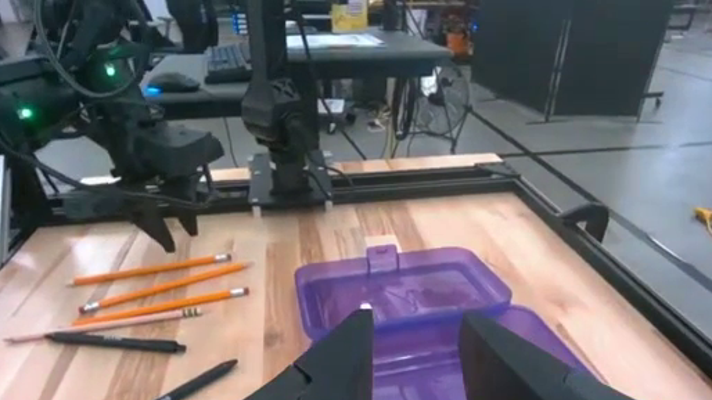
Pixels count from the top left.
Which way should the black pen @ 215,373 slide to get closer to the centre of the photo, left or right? Right.
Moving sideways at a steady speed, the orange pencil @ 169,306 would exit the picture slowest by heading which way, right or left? Right.
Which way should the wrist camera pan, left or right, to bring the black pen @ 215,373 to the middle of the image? Left.
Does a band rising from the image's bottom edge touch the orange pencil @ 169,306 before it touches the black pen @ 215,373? No.
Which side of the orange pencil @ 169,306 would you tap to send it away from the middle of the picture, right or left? Right.
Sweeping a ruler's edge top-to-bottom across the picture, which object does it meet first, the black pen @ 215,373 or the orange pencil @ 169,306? The orange pencil.
